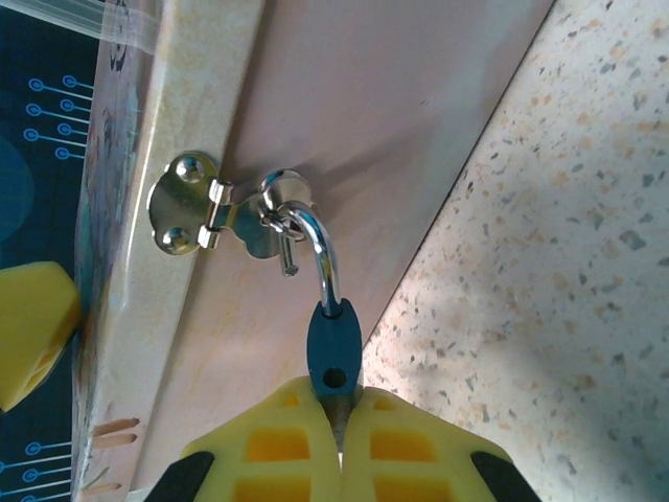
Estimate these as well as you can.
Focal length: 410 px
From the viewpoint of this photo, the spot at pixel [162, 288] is 92 millimetres away.
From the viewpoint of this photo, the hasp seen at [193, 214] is 82 millimetres away.
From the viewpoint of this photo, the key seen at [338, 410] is 79 millimetres away.
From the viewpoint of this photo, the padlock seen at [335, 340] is 85 millimetres away.
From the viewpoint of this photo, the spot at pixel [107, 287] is 97 millimetres away.
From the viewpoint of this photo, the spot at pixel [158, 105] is 71 millimetres away.
